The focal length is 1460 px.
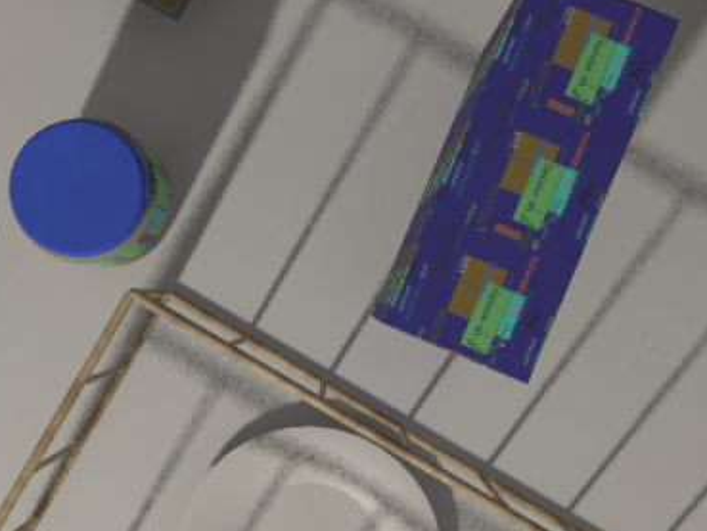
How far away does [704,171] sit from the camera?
2.619ft

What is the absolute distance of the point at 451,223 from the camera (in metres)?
0.580

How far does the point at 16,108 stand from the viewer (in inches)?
31.30

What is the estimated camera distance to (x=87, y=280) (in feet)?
2.604

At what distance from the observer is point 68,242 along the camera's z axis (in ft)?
2.254

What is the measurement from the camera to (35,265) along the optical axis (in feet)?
2.604

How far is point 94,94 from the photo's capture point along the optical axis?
2.611 ft

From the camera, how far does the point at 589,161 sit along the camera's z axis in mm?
581

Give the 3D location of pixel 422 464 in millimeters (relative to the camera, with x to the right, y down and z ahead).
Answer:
(31, 89, 651)

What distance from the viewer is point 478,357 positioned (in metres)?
0.580

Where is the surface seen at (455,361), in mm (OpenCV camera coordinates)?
(55, 52, 795)
